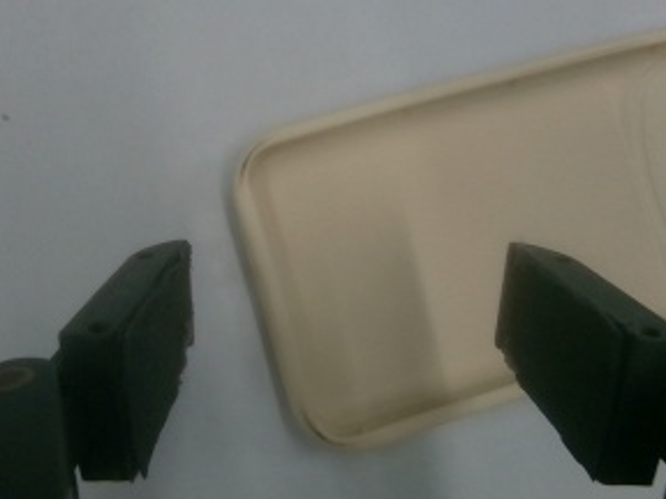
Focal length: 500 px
> the depth at the spot at 130,396 in millimeters? Reply in plain English.
Depth: 66 millimetres.
> The spot at 345,82 is how far from the camera in millimeters? Reply in plain English.
It's 138 millimetres away.
> distance the spot at 112,227 and the spot at 257,264
(Unit: millimeters) Reply in plain English.
approx 39 millimetres
> How far away does the spot at 257,264 sit from the point where this was shot in millimeters? Reply in plain English.
Roughly 133 millimetres.
> Estimate the distance from the camera to the spot at 126,130. (Unit: millimeters) Reply in plain English.
129 millimetres.
